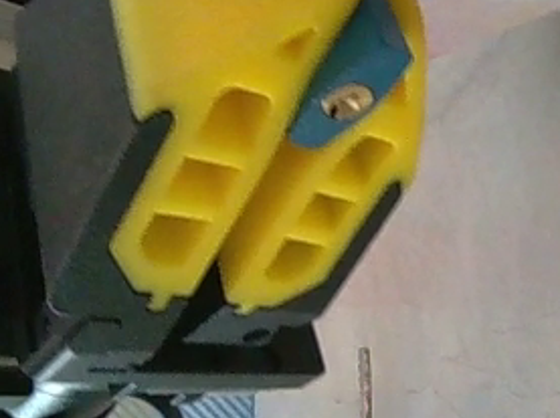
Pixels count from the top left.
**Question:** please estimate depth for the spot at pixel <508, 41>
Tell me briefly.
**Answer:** 11 in, roughly.

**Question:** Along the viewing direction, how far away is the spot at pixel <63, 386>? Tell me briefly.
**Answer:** That's 6 in.

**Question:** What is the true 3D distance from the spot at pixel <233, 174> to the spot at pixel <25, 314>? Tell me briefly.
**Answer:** My estimate is 2 in.

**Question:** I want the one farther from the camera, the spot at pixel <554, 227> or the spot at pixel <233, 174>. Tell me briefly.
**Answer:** The spot at pixel <554, 227>, it's more distant.

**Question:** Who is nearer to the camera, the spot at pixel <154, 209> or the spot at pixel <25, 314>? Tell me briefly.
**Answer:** The nearer one is the spot at pixel <154, 209>.

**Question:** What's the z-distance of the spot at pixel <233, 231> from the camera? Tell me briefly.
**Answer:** 6 in, roughly.

